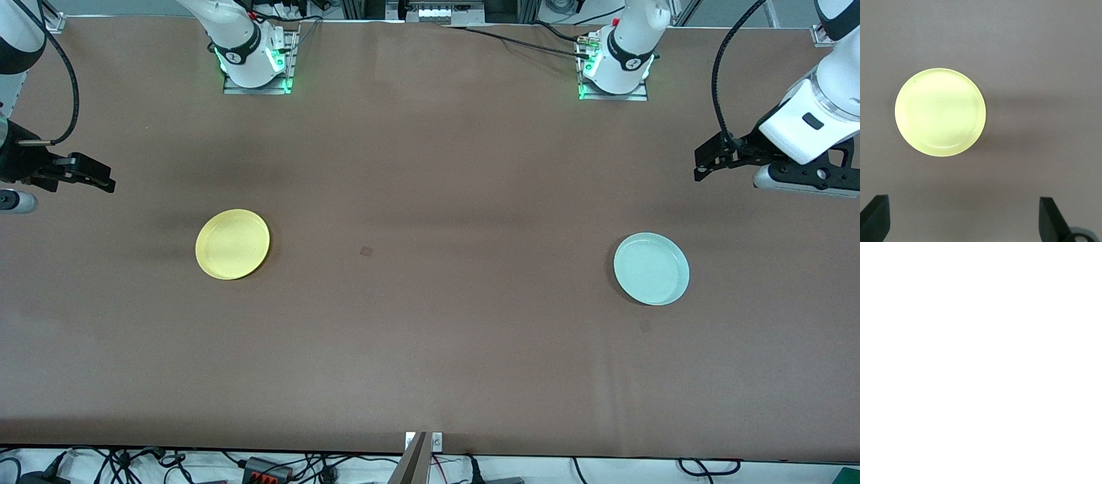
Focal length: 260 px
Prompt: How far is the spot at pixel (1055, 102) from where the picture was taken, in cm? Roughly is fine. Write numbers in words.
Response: fifty-three centimetres

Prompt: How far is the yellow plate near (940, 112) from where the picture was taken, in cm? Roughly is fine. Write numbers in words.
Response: fifty-three centimetres

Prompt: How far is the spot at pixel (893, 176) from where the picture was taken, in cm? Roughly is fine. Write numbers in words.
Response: fifty-seven centimetres

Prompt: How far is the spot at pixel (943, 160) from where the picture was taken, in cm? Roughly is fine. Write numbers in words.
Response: fifty-six centimetres

